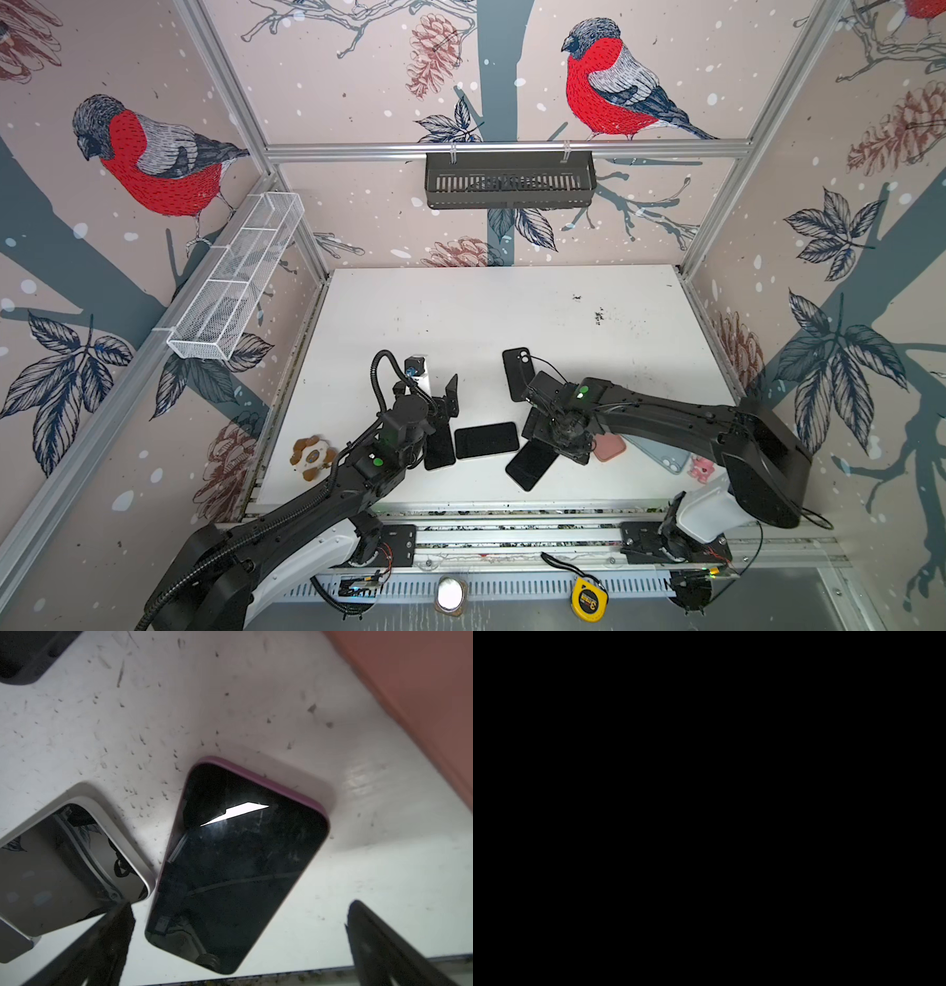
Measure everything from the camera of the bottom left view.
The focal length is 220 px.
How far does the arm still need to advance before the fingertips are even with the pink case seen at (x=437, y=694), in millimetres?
28
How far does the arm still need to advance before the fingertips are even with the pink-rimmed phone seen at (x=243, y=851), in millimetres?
28
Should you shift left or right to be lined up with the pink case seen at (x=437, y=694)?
right
